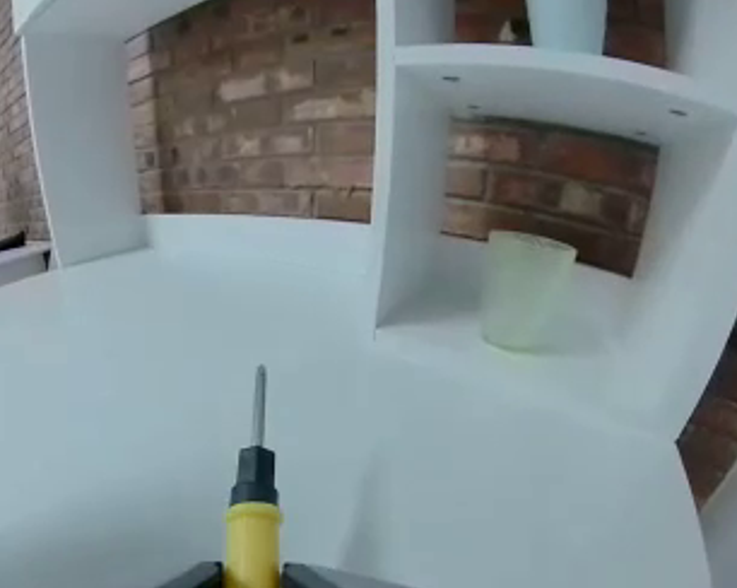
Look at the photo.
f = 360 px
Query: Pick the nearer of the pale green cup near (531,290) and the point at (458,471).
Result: the point at (458,471)
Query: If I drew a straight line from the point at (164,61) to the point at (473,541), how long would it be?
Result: 41.4 inches
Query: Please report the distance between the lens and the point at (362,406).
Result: 10.4 inches
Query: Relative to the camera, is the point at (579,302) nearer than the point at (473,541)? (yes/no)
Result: no
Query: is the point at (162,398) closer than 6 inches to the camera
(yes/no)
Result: no
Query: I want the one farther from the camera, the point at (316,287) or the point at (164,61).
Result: the point at (164,61)
